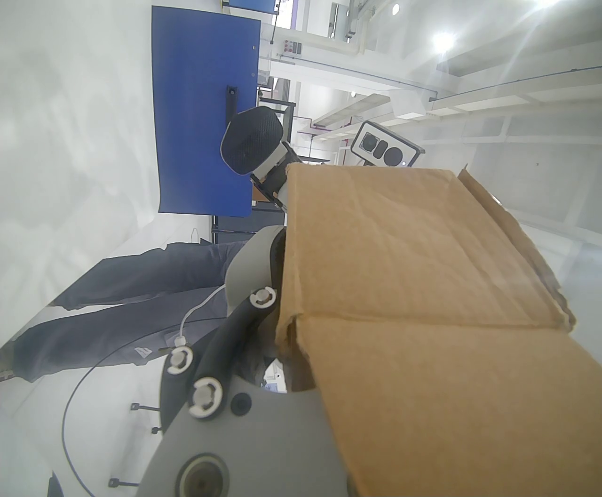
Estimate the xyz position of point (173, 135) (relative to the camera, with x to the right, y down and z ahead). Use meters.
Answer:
(-0.248, -0.234, 0.457)

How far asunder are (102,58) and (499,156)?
5576 mm

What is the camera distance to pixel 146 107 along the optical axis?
34.9cm

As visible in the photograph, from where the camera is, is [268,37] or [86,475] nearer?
[86,475]

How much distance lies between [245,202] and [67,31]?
1.309 ft

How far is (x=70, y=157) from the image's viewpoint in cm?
20.0

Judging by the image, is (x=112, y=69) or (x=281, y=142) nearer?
(x=281, y=142)

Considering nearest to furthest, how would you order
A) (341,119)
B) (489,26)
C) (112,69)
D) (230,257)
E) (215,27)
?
(112,69), (215,27), (230,257), (489,26), (341,119)

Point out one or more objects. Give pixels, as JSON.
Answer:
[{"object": "carton", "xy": [423, 292]}]

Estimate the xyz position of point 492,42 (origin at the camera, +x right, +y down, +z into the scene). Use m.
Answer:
(3.341, -3.438, 3.304)

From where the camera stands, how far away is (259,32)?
42.8 centimetres

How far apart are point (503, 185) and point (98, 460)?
605.2cm

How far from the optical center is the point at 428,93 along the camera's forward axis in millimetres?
4380

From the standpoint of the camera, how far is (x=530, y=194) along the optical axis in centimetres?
343.1

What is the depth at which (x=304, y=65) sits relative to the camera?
4342mm

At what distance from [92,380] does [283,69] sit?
18.571 ft

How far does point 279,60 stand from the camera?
438.2 cm

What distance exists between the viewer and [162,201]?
50.3cm
